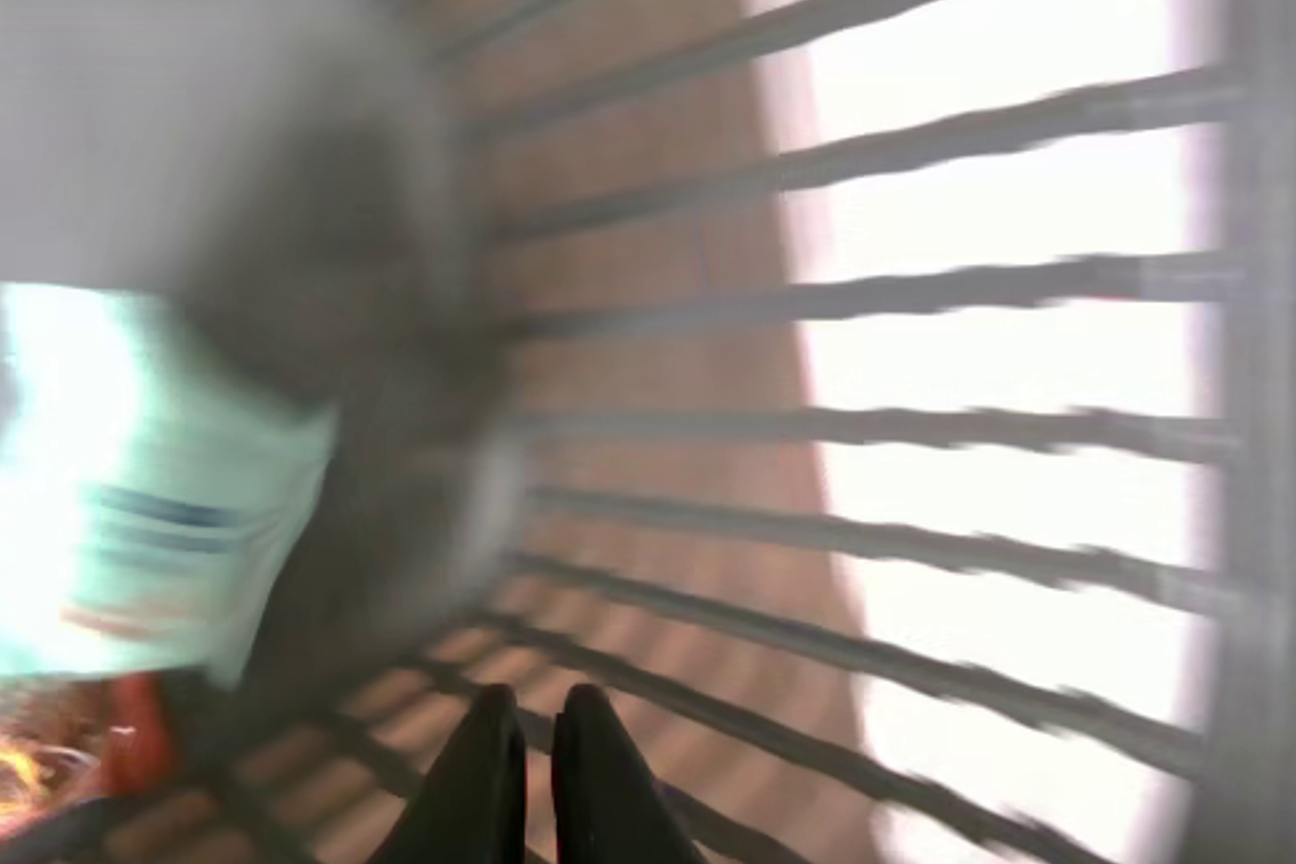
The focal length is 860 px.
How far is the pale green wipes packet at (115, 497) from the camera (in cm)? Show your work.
Real span ≈ 10.2 cm
Endpoints: (51, 675), (179, 321)
Span in pixels = √((179 - 51)² + (675 - 321)²) = 376 px
Depth = focal length × real span / span in pixels = 860 × 10.2 / 376 = 23.3 cm
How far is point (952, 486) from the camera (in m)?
0.211
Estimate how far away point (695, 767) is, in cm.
22.6
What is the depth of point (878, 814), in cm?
20.5
